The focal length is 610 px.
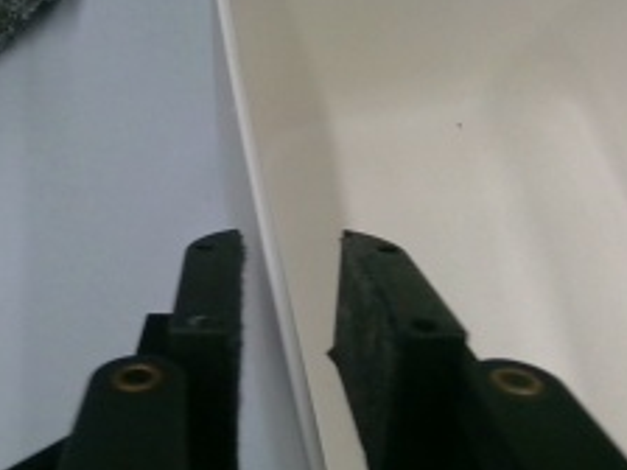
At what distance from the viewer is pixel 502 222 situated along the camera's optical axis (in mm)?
256

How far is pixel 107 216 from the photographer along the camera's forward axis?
0.24 m

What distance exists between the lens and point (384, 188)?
25.2 centimetres

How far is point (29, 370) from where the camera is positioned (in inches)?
8.39

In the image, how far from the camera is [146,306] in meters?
0.23

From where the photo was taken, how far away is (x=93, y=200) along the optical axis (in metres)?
0.24

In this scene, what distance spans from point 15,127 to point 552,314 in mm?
230

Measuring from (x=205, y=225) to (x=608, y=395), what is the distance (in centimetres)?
16.5

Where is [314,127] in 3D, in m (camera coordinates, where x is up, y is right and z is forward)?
(0.045, 0.000, 0.254)

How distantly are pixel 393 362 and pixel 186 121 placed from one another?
0.20m

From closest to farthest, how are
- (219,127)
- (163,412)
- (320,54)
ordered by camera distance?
(163,412), (320,54), (219,127)

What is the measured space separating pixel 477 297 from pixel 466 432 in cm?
17.8

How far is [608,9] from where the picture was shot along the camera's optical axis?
24.3 cm

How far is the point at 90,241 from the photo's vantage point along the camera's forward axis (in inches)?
9.14

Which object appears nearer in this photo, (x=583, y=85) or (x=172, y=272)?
(x=172, y=272)

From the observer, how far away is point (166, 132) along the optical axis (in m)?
0.25

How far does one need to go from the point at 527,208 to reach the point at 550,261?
2.3 cm

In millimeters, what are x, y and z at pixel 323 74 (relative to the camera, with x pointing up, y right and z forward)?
(63, 3, 240)

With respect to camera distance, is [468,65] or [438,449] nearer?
[438,449]

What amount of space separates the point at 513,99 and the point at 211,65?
5.12 inches

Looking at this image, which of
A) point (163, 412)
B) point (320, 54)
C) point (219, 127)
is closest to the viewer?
point (163, 412)

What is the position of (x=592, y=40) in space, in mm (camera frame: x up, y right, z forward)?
(75, 106, 250)

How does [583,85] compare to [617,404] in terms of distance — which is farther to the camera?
[583,85]
